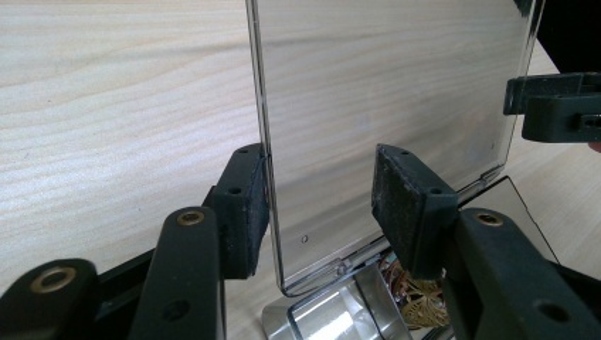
depth check: the point at (537, 217) vs the point at (0, 191), which is farther
point at (537, 217)
If I'm looking through this camera, how far away is the point at (143, 177)? I need it in mm. Just the number.
154
How far away from the viewer does the point at (530, 170) sit? I need it in mm. Just the number.
310
The point at (6, 193) is how far from the camera? I need it in mm. Just the number.
129
How far does the camera sit from the point at (547, 203)? I need it in mm. Just the number.
303
what is distance between the point at (537, 217) and the point at (530, 170)
I need it in mm. Just the number.
52
The point at (78, 13) — depth? I need it in mm. Just the number.
169
